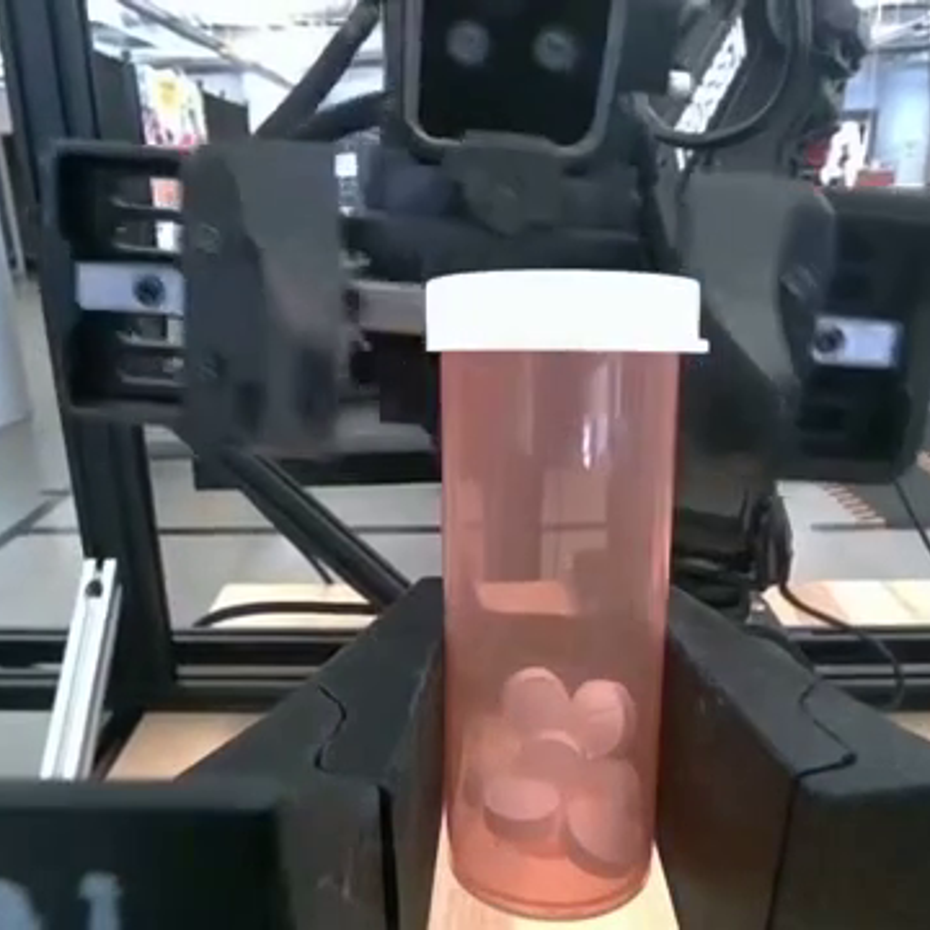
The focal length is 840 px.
**What is the real-world size of the white cap seen at x=497, y=311 at its longest (centimeters)?**
2.7 centimetres.

**What's the z-distance of the white cap seen at x=497, y=311 from the camera (centimeters)?**
7.9 centimetres.

**What's the distance to the pink medicine bottle from the camera position (centimeters)?**
7.8 centimetres.

